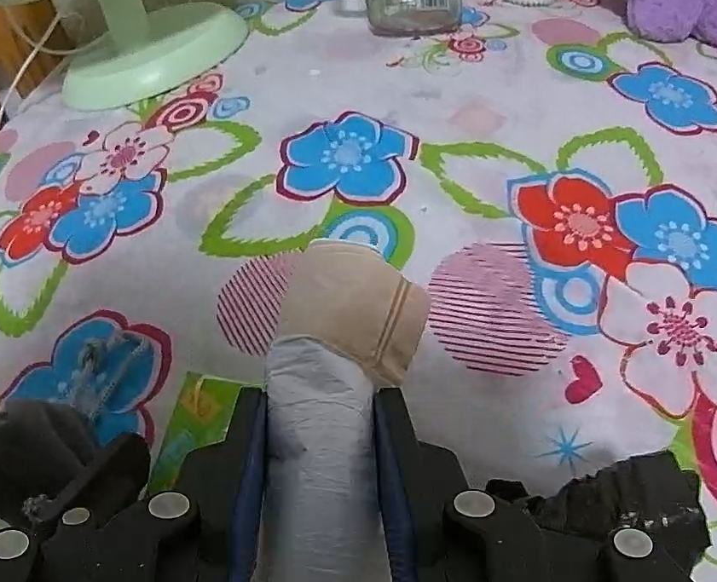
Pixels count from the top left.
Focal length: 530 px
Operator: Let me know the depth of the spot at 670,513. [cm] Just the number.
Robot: 10.2
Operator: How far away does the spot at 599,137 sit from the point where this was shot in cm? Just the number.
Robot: 25.9
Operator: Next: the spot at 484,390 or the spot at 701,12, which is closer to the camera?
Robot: spot at 484,390
